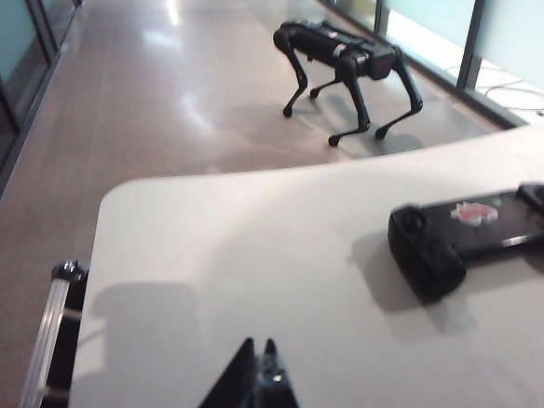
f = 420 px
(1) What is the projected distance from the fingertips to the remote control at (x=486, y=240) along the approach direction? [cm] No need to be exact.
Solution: Estimated 29 centimetres.
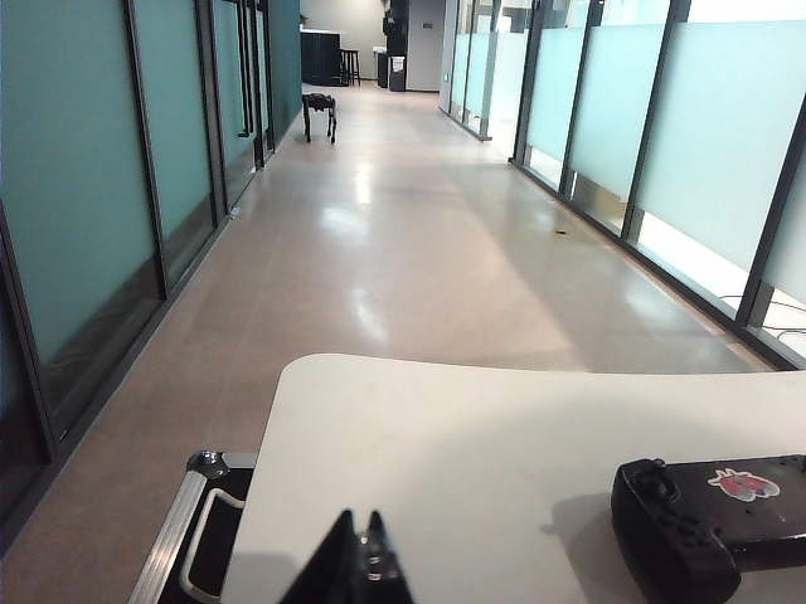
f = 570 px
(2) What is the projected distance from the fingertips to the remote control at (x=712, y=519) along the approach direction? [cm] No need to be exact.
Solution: Estimated 20 centimetres.
